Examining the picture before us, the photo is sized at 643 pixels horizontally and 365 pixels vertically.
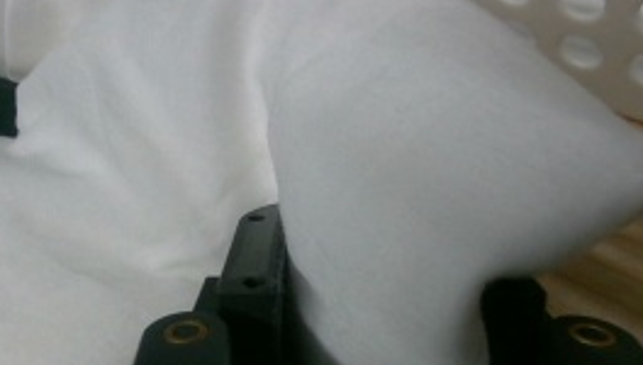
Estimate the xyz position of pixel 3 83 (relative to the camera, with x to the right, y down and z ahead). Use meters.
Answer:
(-0.088, -0.027, 0.145)

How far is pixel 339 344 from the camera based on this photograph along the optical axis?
8.1 centimetres

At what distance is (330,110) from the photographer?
0.09m

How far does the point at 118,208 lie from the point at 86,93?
31 mm

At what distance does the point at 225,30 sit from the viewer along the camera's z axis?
110 mm

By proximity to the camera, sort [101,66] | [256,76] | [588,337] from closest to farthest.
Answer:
1. [588,337]
2. [256,76]
3. [101,66]

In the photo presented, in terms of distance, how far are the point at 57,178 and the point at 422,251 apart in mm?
100

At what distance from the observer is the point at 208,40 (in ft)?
0.37

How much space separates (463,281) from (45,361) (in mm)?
92

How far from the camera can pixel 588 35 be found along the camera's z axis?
118 mm

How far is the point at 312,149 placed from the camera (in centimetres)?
8.8

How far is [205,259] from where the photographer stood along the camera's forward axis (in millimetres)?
115

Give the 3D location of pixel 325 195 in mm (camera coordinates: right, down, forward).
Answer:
(1, 2, 85)

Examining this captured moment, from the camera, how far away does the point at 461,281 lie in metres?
0.08

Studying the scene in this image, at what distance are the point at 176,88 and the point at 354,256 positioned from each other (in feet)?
0.20

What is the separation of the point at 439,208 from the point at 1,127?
0.13 metres

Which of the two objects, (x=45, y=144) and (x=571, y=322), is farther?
(x=45, y=144)

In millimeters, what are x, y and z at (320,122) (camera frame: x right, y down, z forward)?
(0, -10, 88)

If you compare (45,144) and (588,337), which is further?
(45,144)

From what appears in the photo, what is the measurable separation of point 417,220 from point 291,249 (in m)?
0.02

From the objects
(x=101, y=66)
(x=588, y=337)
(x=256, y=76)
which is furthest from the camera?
(x=101, y=66)

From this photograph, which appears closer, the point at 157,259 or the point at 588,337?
the point at 588,337

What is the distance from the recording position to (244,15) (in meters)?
0.11
